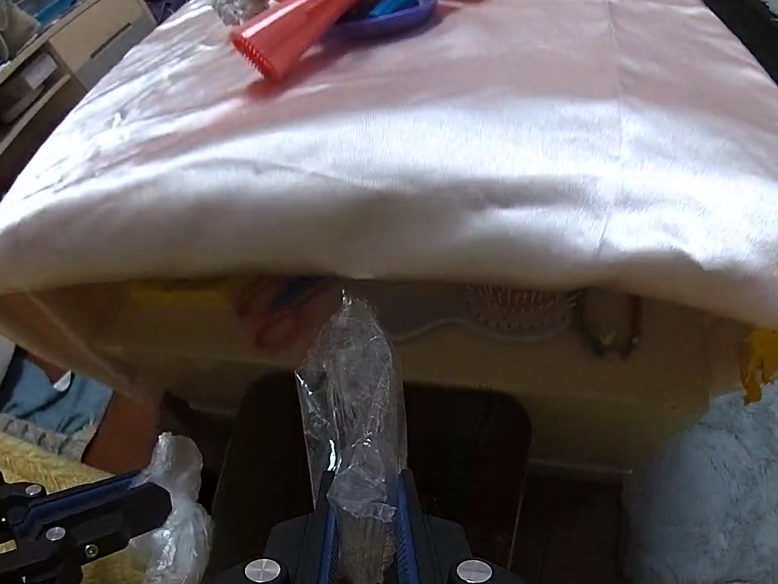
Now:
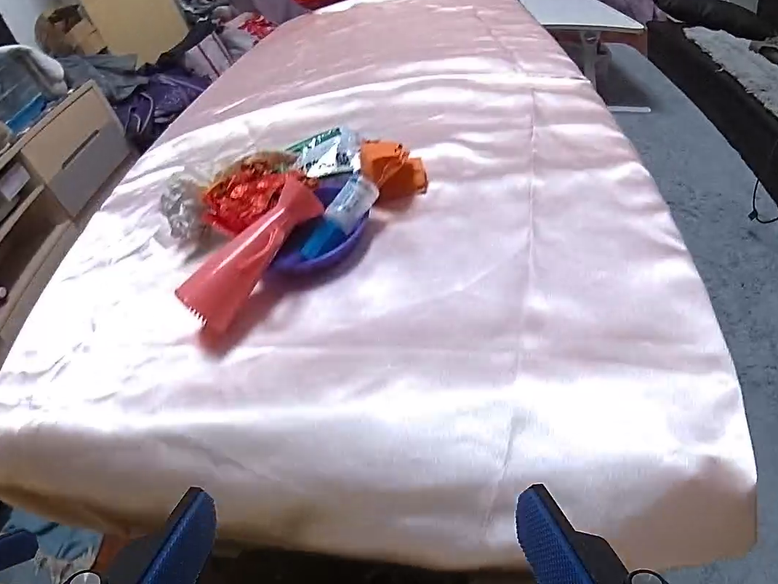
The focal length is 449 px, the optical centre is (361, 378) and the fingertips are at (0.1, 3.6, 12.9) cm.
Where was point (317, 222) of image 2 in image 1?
out of view
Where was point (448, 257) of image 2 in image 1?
[528, 29]
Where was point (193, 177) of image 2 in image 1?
out of view
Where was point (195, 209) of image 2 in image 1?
out of view
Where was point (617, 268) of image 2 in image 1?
[699, 61]
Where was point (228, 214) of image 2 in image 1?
out of view
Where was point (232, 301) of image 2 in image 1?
[295, 41]
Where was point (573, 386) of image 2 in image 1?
[678, 117]
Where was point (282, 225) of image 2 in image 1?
out of view
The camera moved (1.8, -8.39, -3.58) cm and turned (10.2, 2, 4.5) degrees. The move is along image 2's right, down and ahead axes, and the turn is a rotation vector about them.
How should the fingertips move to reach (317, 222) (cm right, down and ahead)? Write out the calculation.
Match in image 1: out of view, so can't triangulate
Depth by eye ≈ 23.9 cm
Right of the camera ≈ -2.5 cm
Down from the camera ≈ -8.7 cm
Offset = (right, down, depth) - fingertips = (-2.5, -8.7, 23.9) - (0.1, 3.6, 12.9) = (-2.6, -12.3, 11.0) cm
Between the fingers? no
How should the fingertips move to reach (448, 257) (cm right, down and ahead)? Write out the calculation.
Match in image 1: (528, 29)
Lens distortion: too large to triangulate
Depth by eye ≈ 22.6 cm
Right of the camera ≈ 4.5 cm
Down from the camera ≈ -6.3 cm
Offset = (right, down, depth) - fingertips = (4.5, -6.3, 22.6) - (0.1, 3.6, 12.9) = (4.4, -9.9, 9.7) cm
Between the fingers? no
